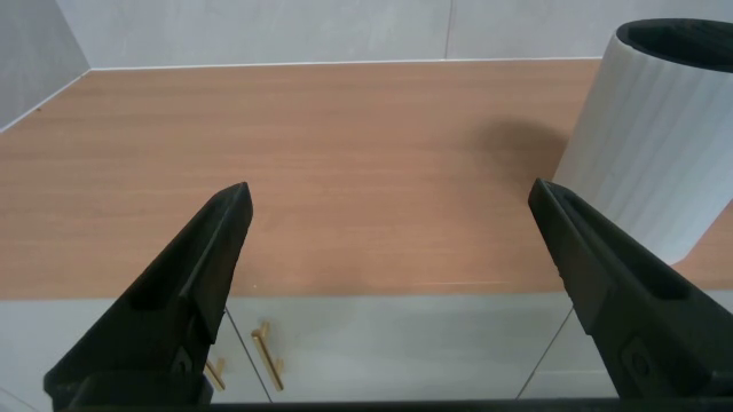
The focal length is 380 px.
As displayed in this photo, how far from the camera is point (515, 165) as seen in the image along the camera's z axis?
52.1 centimetres

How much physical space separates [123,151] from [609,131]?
636mm

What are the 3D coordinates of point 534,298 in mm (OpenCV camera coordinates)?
(185, 99, 406)

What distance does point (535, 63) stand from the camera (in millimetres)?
816

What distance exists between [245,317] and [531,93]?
63.7 centimetres

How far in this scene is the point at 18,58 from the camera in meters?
0.647

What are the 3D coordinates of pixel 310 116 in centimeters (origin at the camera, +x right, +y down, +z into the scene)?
(-9.6, -16.0, 63.3)

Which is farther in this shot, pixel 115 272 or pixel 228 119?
pixel 228 119

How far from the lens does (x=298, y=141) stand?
1.869 ft

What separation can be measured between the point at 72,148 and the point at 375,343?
1.802 ft

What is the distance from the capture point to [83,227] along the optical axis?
1.422 feet

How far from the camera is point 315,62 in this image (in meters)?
0.821

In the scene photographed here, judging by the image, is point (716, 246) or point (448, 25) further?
point (448, 25)

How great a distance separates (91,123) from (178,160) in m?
0.234

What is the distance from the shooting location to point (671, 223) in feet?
1.130

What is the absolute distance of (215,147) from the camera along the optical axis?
0.560m

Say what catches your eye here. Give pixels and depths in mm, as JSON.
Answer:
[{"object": "holder", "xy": [664, 136], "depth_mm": 304}]

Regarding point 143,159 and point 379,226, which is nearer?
point 379,226
